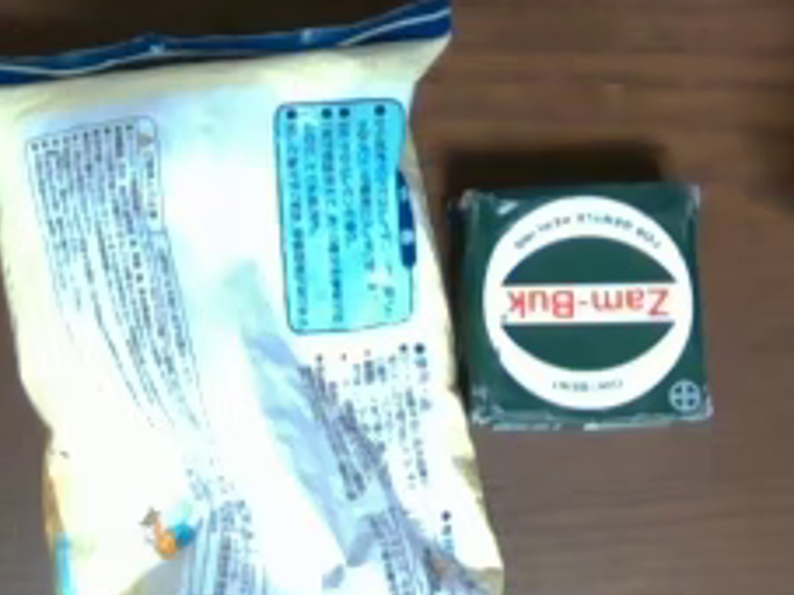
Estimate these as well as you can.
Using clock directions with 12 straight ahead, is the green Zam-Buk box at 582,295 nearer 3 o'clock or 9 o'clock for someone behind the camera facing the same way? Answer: 3 o'clock
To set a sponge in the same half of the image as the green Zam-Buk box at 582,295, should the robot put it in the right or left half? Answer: Right
